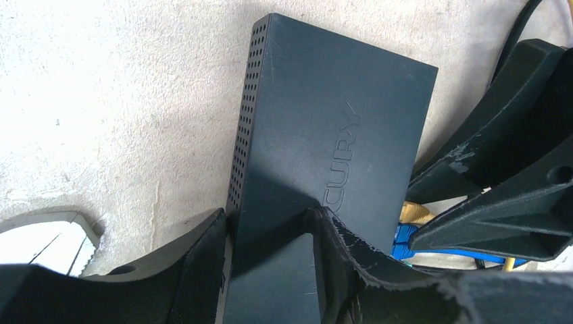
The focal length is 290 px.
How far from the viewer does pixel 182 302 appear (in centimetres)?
7.4

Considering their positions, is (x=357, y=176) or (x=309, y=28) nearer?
(x=309, y=28)

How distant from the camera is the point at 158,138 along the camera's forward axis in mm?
133

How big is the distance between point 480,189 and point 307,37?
0.161 m

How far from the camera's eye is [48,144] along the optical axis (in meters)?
0.117

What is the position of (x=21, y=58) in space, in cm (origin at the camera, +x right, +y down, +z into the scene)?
(-10.1, -4.0, 10.7)

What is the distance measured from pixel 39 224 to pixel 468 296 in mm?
143

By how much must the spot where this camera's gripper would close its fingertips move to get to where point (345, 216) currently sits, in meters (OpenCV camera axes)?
(0.037, 0.004, 0.008)

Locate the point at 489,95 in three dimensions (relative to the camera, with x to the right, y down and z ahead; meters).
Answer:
(0.118, -0.041, 0.170)

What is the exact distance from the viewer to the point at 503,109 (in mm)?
161

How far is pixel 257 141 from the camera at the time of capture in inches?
5.00

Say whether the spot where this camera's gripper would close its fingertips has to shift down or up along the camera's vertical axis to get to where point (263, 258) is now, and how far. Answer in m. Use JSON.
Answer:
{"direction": "down", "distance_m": 0.022}

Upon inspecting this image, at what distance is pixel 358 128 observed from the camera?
146 millimetres

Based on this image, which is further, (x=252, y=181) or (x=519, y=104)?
(x=519, y=104)

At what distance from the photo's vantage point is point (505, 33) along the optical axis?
0.210 metres

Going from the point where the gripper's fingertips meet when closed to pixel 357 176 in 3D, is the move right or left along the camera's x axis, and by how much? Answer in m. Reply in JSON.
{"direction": "right", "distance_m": 0.043}

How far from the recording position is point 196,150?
141 millimetres

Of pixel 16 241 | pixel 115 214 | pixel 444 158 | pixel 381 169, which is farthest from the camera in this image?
pixel 444 158

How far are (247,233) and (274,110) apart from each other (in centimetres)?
5.8

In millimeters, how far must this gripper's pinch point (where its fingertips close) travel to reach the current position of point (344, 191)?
38

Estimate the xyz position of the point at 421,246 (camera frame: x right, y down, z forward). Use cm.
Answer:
(7.7, 4.8, 16.9)

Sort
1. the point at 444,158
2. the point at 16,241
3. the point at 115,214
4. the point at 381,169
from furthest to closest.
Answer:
the point at 444,158 → the point at 381,169 → the point at 115,214 → the point at 16,241

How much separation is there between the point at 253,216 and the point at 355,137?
0.064 meters

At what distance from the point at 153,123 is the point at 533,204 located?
0.192 meters

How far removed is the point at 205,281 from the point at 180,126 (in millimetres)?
73

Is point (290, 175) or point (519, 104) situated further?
point (519, 104)

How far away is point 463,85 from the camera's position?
204mm
